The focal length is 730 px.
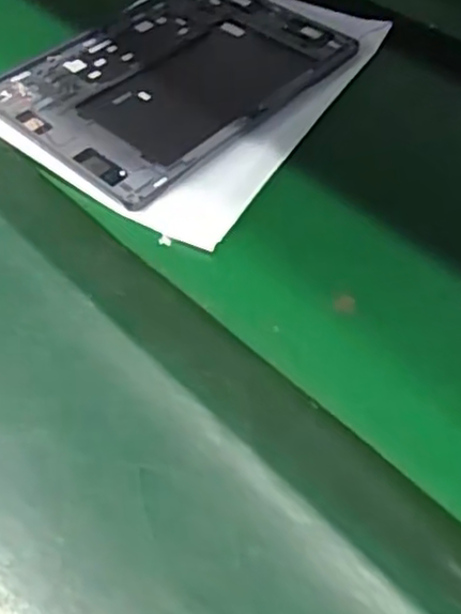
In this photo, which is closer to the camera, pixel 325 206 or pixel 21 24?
pixel 325 206

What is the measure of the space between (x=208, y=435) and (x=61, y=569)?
81 millimetres

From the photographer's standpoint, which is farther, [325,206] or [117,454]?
[325,206]

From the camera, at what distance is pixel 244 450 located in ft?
1.133

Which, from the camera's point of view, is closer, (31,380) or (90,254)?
(31,380)

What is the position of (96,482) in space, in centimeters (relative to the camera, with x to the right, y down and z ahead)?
(-5.9, 7.4, 33.2)

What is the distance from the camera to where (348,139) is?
521 millimetres

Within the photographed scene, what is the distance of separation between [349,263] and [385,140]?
0.502 ft

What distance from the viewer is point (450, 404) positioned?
0.383 m

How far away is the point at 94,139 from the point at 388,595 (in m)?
0.304

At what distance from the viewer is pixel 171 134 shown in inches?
18.77

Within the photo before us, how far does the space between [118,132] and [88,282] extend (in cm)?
13.6

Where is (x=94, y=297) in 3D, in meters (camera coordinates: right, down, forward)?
(-0.072, -0.005, 0.385)

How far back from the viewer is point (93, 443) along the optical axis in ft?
1.119

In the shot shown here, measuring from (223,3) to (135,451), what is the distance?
412 millimetres

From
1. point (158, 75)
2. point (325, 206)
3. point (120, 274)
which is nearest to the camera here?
point (120, 274)

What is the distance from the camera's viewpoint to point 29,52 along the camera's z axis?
1.755 ft

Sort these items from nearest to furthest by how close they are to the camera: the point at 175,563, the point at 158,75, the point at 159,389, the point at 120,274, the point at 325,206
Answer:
1. the point at 175,563
2. the point at 159,389
3. the point at 120,274
4. the point at 325,206
5. the point at 158,75

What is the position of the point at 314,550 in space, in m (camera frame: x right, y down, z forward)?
(0.032, 0.094, 0.323)

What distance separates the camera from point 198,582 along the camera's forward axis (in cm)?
31.5

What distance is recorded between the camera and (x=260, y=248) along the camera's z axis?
1.386ft

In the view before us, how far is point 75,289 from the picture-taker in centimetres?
38.6

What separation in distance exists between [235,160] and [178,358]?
15.8cm
